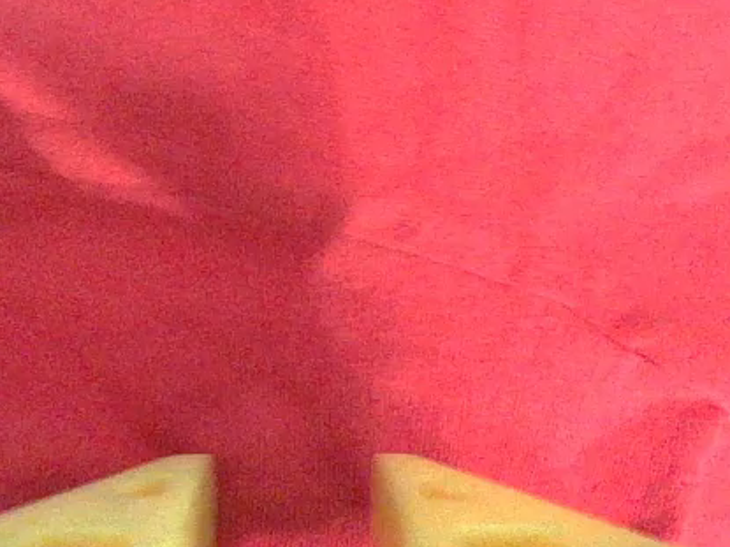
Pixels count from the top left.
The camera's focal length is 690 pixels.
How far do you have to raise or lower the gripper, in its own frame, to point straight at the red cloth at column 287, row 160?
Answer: up 0.039 meters
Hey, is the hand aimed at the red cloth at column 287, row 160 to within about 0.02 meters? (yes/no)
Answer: no
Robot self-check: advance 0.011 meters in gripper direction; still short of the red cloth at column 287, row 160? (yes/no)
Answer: yes
